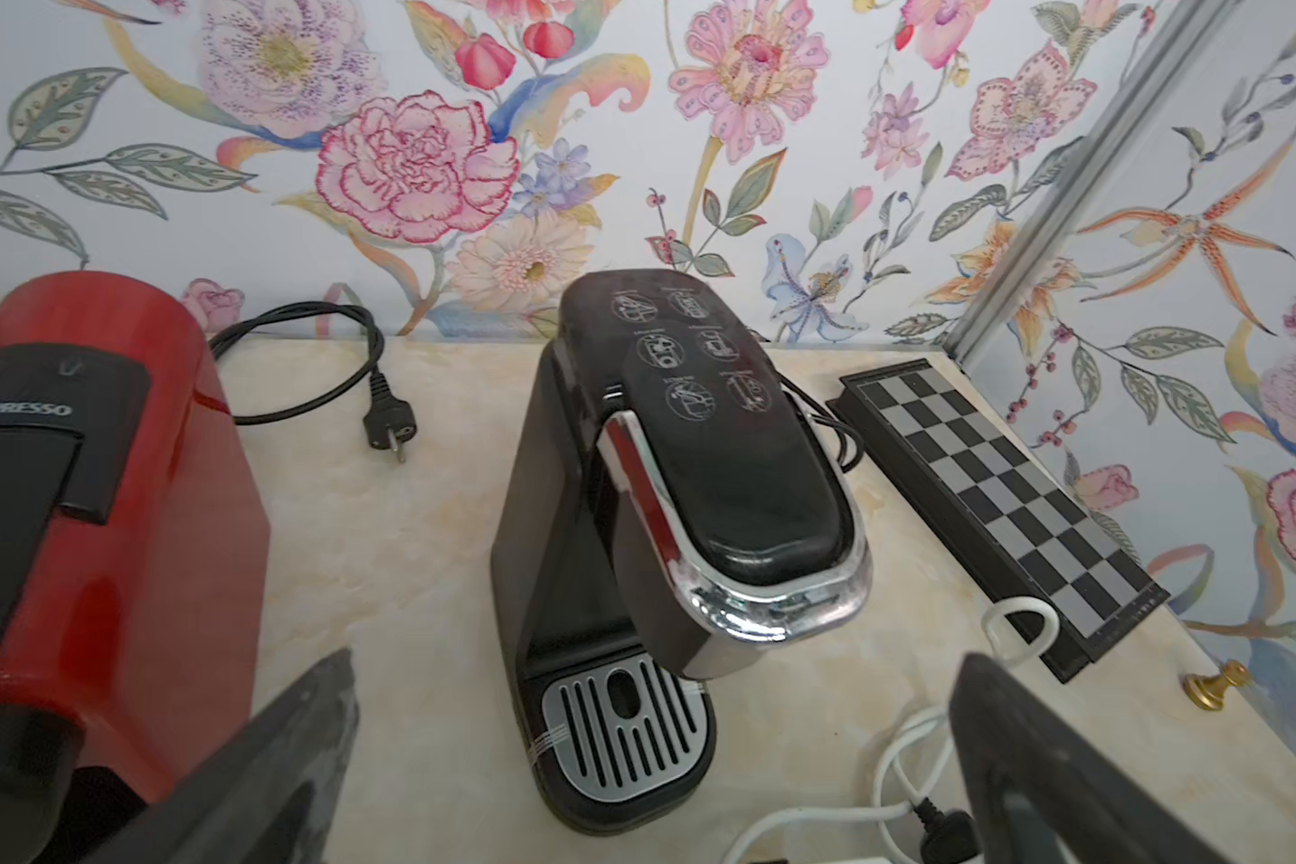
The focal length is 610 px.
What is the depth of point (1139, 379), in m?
0.711
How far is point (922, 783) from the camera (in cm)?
41.6
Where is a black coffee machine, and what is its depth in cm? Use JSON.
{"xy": [680, 551], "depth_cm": 21.9}
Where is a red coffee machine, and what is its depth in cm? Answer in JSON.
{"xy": [29, 641], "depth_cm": 17.9}
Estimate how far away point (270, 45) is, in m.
0.426
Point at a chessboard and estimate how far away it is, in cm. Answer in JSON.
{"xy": [1024, 539], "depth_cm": 57.0}
